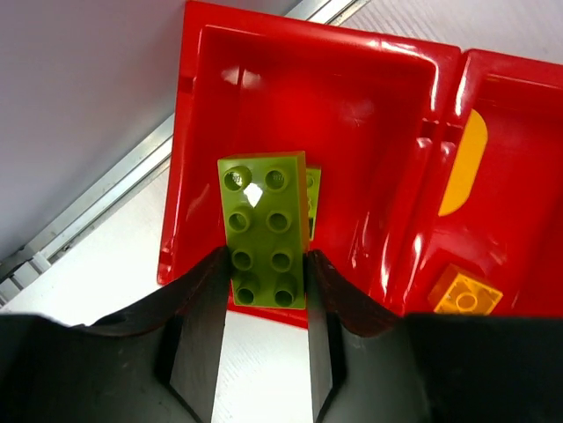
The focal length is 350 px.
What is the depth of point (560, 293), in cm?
19.9
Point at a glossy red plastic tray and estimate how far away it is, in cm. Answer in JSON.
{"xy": [353, 106], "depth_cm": 22.0}
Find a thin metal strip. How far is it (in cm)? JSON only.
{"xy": [106, 189], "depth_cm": 27.8}
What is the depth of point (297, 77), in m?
0.22
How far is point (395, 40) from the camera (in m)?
0.14
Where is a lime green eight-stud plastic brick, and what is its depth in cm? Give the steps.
Pixel: (264, 217)
Edge pixels: (261, 154), (269, 307)
Size in the image = sqrt((269 - 261)^2 + (307 - 154)^2) = 153 px
Physical size: about 6.3 cm
Distance from the camera = focal length * physical size / size in the image = 350 * 6.3 / 153 = 14.4 cm
